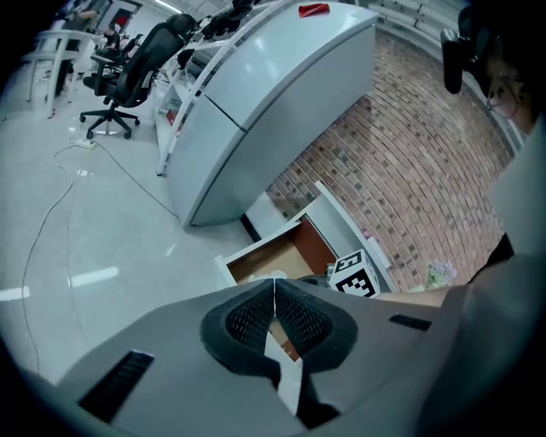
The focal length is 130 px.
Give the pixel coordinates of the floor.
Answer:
(102,247)

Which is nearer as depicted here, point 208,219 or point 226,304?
point 226,304

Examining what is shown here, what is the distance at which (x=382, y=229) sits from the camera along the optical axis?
72.9 cm

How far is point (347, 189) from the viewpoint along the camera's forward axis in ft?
2.691

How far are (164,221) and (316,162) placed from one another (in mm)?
1142

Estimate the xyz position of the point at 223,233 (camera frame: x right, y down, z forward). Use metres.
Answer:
(-0.412, 0.133, 0.988)

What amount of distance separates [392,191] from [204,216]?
1262 millimetres

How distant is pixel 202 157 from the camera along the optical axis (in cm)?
54.5

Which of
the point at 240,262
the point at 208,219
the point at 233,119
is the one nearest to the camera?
the point at 240,262

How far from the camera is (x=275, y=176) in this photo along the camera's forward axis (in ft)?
3.107

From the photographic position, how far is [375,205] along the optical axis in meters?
0.740

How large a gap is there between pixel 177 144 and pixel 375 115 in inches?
55.82

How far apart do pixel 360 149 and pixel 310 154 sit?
0.361 meters

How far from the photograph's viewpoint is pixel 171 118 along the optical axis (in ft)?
3.319

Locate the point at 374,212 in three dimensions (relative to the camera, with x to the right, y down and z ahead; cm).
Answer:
(68.3, -2.7, 74.6)

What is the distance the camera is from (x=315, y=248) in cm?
42.6

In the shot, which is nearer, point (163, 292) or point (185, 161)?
point (163, 292)

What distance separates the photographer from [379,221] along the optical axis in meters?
0.737
